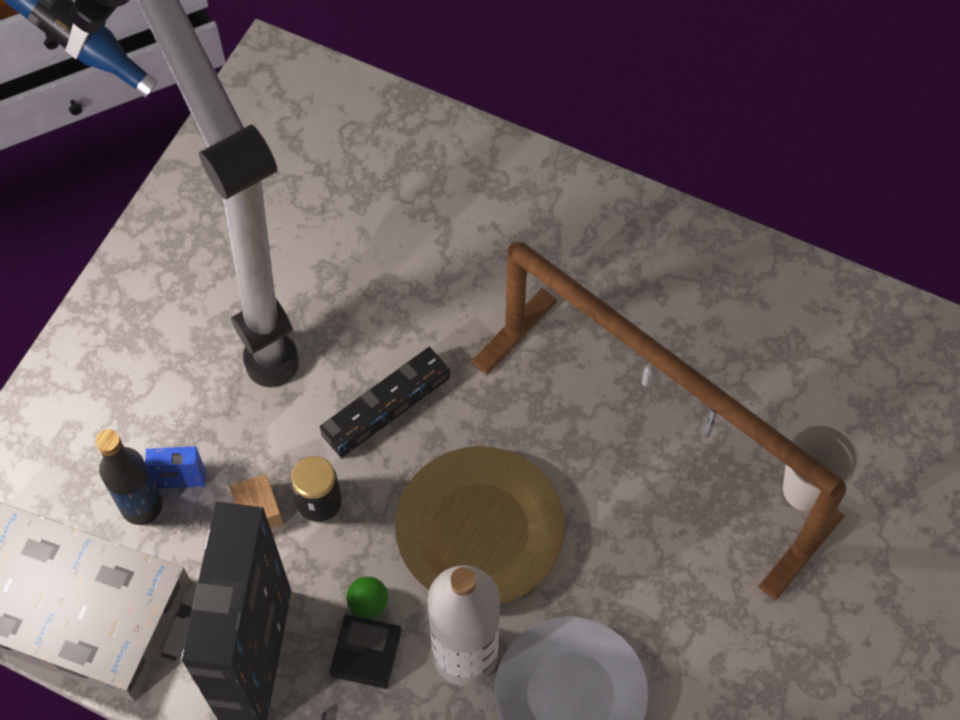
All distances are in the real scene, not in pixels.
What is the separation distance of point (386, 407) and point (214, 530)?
1.459 ft

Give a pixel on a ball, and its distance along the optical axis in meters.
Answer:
(367, 597), 2.156 meters

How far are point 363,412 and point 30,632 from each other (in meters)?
0.537

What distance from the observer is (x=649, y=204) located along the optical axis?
2.489 metres

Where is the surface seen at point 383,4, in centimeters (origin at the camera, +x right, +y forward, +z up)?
(-21.8, 366.5, 80.3)

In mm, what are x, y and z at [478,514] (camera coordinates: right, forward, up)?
(-2, 2262, -215)

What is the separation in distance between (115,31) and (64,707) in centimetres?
126.5

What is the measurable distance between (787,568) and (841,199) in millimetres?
1413

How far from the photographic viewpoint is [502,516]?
226.1cm

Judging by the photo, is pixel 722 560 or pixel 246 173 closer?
pixel 246 173

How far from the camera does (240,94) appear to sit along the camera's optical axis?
257.9cm

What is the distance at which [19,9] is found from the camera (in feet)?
7.434

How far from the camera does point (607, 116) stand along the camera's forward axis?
3.531 metres

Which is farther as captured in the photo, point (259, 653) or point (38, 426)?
point (38, 426)

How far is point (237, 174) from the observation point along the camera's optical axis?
1759 mm

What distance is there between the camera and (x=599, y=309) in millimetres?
2121

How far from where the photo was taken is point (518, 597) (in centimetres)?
219.0

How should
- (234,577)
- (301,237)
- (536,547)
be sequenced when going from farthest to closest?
1. (301,237)
2. (536,547)
3. (234,577)
